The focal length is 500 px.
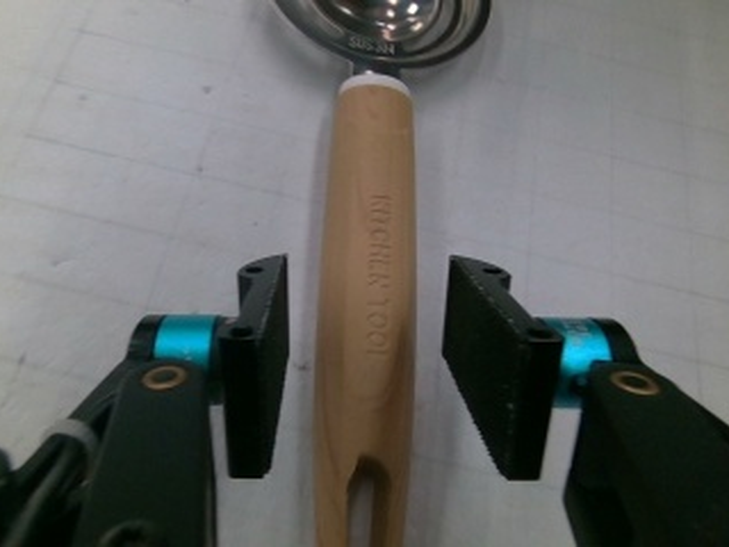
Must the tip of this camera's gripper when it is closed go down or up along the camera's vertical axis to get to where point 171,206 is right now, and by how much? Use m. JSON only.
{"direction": "up", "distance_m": 0.026}

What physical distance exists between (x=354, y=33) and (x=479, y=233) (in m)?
0.07

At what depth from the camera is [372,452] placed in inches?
3.96

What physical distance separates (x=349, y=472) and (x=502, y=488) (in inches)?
1.68

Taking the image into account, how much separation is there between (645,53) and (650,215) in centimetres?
6.6

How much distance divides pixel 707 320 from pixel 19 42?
0.711 feet

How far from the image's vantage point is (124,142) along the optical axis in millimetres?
135

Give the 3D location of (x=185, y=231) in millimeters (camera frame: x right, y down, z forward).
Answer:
(-48, -11, 129)

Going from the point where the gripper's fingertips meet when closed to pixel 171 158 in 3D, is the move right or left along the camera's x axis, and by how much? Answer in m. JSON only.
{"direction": "left", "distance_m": 0.054}

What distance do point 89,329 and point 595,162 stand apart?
0.15 metres

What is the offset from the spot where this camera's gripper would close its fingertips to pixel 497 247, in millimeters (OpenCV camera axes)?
(38, -15, 30)

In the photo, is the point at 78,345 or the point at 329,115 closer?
the point at 78,345

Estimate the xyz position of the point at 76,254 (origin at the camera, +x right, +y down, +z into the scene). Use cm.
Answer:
(-7.4, -0.5, 12.1)

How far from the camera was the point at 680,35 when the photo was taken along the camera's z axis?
18.7 centimetres

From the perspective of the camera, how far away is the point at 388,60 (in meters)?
0.14

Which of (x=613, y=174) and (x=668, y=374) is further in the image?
(x=613, y=174)

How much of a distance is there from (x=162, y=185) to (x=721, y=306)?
0.16 m

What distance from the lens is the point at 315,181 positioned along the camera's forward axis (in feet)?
0.46

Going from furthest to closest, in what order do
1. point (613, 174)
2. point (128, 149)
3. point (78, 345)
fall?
point (613, 174), point (128, 149), point (78, 345)

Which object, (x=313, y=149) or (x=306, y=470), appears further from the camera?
(x=313, y=149)

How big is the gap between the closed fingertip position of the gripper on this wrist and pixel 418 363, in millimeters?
23

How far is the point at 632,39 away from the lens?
0.599ft

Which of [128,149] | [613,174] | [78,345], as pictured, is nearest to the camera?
[78,345]

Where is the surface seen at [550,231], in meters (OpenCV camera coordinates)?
(0.053, -0.012, 0.148)

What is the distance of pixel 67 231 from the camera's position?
12.3cm

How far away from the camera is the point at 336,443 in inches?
3.98

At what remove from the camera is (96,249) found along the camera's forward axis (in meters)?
0.12
